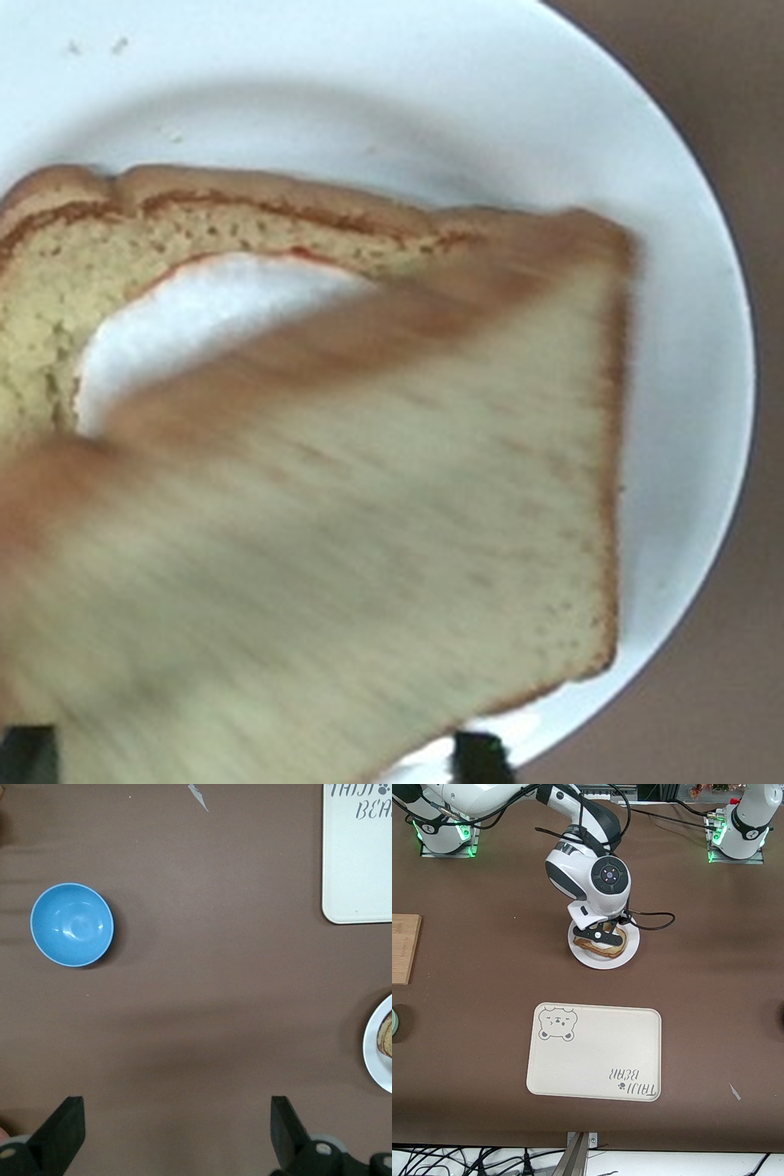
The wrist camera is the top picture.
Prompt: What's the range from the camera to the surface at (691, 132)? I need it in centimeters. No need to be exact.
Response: That's 28 centimeters.

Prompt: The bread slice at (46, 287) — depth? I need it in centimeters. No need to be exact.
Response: Depth: 25 centimeters.

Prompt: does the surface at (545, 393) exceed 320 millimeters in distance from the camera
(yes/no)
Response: No

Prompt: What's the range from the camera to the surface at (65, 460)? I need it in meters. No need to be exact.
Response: It's roughly 0.19 meters from the lens.

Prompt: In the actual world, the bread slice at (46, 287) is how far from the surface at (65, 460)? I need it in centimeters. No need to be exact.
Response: Approximately 7 centimeters.

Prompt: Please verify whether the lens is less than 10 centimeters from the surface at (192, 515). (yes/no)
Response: No

